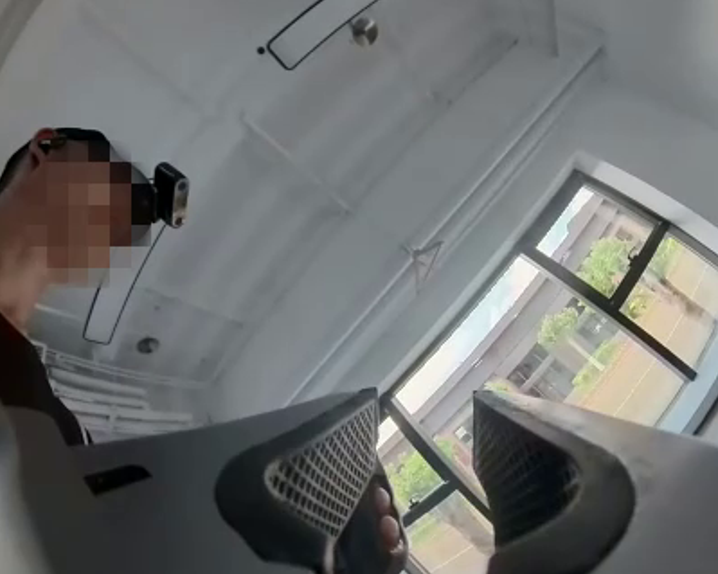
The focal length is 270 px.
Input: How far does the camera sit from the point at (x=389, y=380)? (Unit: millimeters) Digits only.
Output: 1926
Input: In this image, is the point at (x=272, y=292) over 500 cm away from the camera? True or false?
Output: False.
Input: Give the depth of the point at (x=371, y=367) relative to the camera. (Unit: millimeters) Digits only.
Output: 1898
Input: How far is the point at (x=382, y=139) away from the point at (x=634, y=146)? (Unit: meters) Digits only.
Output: 2.020
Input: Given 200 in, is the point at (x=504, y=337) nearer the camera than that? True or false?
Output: True.
